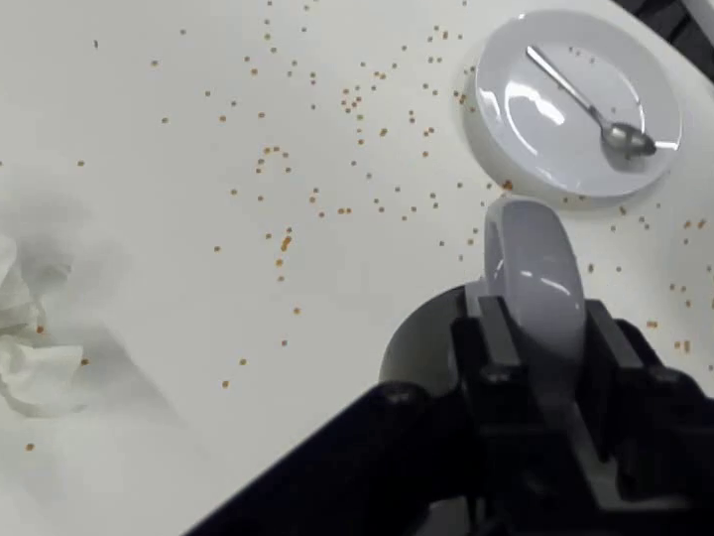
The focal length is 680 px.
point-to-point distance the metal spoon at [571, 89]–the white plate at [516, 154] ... 98 mm.
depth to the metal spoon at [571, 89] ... 585 mm.
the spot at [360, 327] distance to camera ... 491 mm.
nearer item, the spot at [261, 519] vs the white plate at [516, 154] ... The spot at [261, 519].
